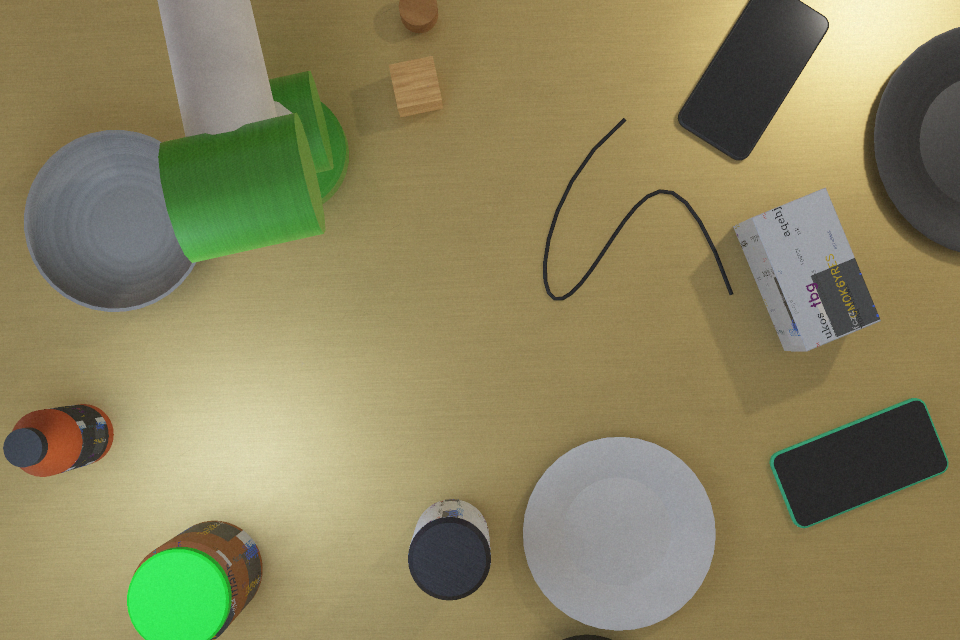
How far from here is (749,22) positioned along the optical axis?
108.2 cm

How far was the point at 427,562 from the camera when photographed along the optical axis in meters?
0.956

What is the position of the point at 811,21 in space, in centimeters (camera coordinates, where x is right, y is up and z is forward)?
(29.6, 26.7, 108.2)

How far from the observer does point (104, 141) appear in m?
1.051

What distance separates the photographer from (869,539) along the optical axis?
108.0cm

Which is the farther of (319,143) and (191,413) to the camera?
(191,413)

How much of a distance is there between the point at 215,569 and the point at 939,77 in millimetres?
753

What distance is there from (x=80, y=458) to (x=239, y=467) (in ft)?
0.463

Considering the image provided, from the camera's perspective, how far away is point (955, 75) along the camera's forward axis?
1.084 metres

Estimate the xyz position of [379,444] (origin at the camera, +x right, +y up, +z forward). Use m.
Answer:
(-0.090, -0.111, 1.079)

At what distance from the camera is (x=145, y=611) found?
936mm

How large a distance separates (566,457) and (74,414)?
0.419m

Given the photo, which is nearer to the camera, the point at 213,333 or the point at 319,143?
the point at 319,143

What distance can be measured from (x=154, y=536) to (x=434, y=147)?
427mm

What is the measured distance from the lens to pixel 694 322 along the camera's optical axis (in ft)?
3.556

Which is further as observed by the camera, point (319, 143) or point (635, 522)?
point (635, 522)

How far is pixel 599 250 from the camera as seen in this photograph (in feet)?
3.559

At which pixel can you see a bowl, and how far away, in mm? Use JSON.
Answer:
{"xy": [104, 223], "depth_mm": 1078}

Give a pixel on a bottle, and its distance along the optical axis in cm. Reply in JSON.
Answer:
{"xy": [59, 439], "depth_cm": 96.1}
